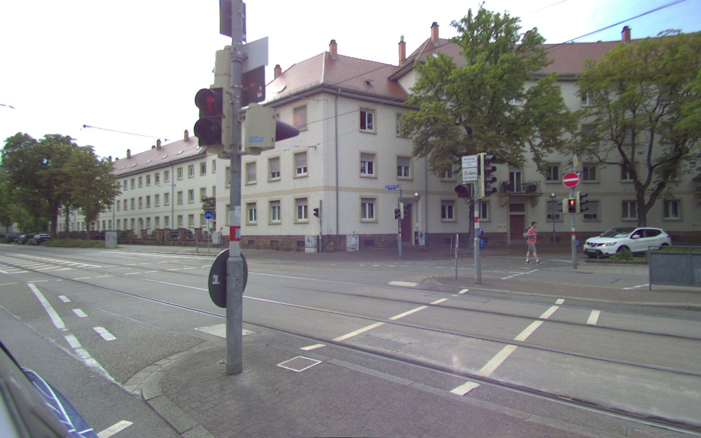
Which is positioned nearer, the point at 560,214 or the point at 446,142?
the point at 446,142

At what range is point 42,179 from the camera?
133ft

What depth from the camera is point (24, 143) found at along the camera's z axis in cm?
4160

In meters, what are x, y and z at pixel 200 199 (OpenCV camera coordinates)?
(-17.22, -2.11, 43.37)

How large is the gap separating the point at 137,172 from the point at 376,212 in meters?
43.4

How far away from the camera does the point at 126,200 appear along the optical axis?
5649 centimetres

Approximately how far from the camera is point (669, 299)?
6.84 metres

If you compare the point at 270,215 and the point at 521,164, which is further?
the point at 521,164

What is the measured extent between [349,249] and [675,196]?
22911 millimetres

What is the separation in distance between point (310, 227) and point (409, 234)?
7.90 metres

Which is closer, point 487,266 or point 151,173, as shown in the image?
point 487,266

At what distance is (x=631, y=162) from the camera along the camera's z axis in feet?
81.7

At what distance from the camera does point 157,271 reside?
13832mm

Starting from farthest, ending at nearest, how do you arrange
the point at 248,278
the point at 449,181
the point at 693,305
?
1. the point at 449,181
2. the point at 248,278
3. the point at 693,305

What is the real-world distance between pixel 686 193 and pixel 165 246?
147ft

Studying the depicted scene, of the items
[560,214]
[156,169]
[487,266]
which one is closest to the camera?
[487,266]

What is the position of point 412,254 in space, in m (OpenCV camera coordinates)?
(4.06, 2.15, 21.94)

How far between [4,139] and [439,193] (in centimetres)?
4975

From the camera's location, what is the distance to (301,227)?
2417 cm

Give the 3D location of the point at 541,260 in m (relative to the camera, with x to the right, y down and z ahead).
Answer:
(9.65, 2.02, 17.88)

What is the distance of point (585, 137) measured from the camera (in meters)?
29.4

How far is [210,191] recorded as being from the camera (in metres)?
41.9

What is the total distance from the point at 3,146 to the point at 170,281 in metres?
46.8
